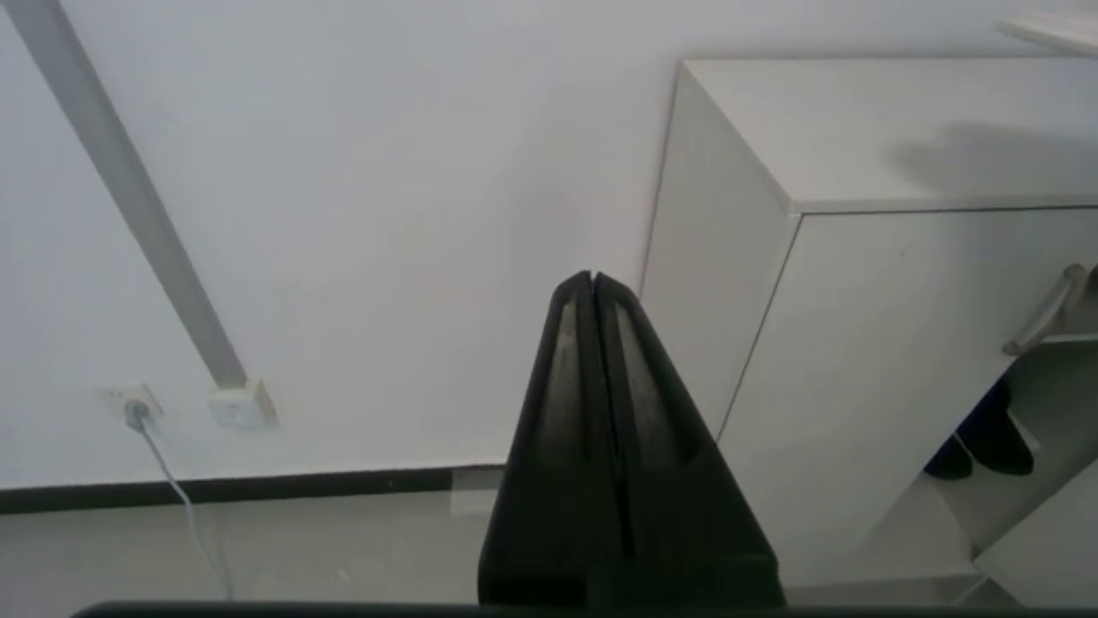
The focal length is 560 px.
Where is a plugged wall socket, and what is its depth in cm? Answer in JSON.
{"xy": [242, 405], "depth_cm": 84.8}
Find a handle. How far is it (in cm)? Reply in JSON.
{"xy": [1066, 294], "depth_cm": 43.7}
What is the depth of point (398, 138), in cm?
62.0
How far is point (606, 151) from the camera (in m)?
0.648
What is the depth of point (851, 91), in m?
0.488
